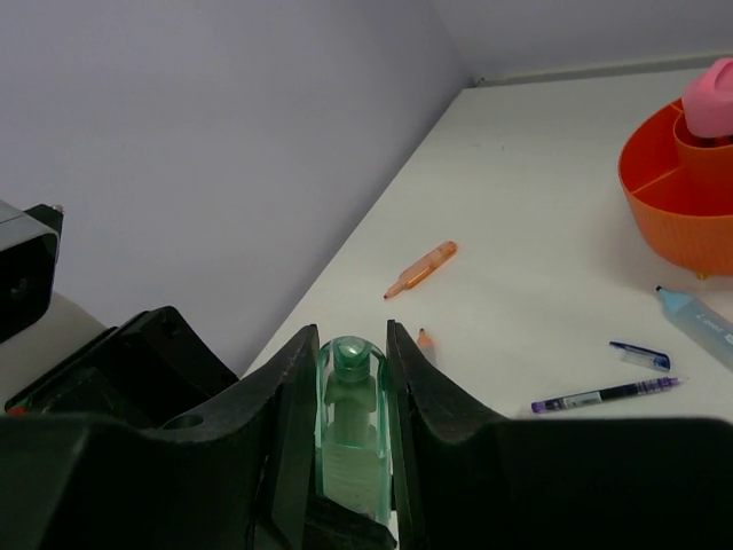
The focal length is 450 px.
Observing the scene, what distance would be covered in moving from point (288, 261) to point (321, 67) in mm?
302

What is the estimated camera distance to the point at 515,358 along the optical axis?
0.447 meters

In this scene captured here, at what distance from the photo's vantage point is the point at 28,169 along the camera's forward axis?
514 millimetres

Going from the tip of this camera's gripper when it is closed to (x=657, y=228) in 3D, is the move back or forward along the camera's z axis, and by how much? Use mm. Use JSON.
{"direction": "forward", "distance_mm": 208}

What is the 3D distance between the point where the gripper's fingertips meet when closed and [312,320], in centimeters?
54.1

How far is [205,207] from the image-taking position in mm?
638

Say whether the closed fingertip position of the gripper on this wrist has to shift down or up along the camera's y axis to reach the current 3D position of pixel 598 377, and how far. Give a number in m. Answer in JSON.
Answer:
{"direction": "down", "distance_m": 0.066}

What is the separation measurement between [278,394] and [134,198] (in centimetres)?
58.6

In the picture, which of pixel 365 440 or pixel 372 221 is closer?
pixel 365 440

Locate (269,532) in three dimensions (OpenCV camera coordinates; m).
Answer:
(-0.017, 0.042, 0.075)

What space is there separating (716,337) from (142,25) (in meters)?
0.674

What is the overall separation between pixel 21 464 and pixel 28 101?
2.041 ft

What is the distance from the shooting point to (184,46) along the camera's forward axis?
572mm

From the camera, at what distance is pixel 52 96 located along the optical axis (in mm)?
510

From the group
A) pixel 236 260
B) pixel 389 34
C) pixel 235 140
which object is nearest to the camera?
pixel 235 140

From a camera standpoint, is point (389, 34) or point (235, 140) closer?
point (235, 140)

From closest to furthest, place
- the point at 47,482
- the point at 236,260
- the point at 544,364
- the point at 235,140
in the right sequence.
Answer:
the point at 47,482
the point at 544,364
the point at 235,140
the point at 236,260

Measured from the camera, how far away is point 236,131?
635mm

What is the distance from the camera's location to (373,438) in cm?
15.3

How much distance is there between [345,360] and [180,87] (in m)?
0.568

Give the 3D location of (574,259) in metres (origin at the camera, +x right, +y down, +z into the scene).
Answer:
(0.215, -0.020, 0.470)

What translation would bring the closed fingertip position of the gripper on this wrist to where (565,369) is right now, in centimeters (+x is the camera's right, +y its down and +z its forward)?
(18.4, 6.4, 26.1)

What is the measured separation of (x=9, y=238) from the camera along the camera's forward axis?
0.134 m

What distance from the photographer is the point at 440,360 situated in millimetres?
499

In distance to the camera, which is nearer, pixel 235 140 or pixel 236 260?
pixel 235 140

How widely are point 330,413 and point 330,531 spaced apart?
0.149 feet

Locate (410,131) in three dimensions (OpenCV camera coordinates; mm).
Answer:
(74, -260, 799)
